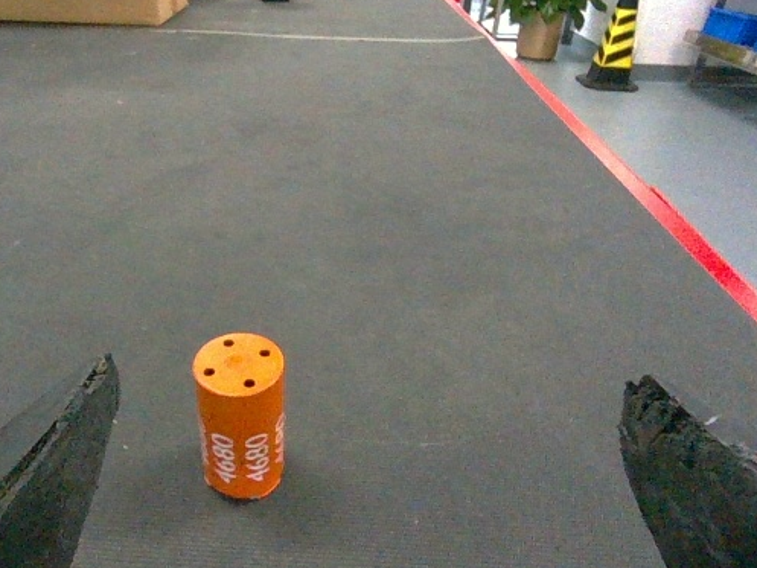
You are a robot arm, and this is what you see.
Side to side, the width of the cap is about 0.044m.
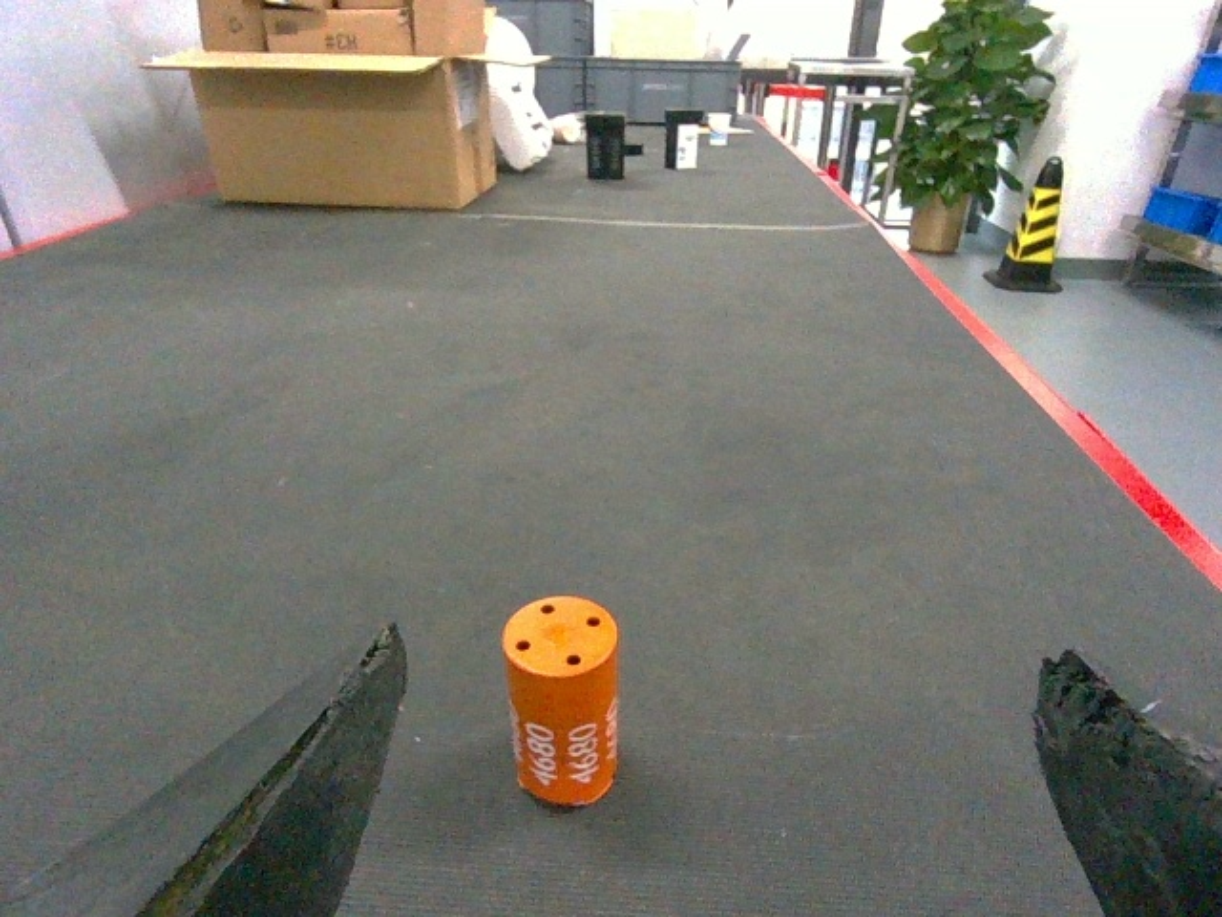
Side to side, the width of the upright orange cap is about 0.043m.
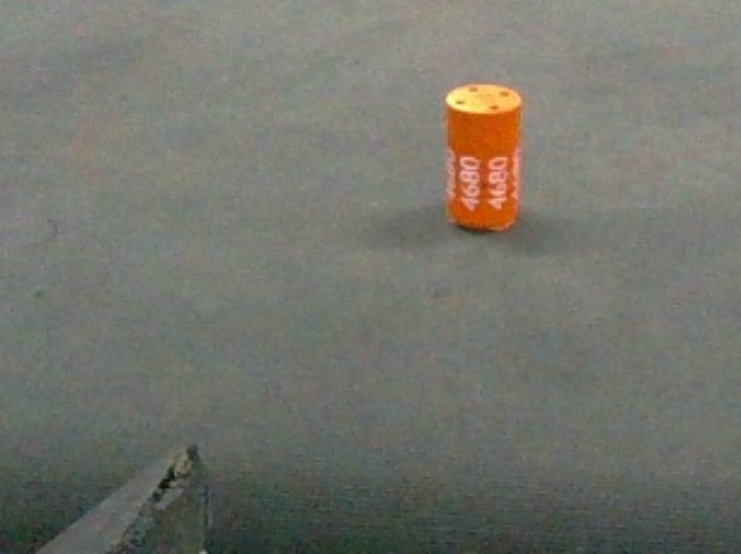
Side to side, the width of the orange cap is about 0.044m.
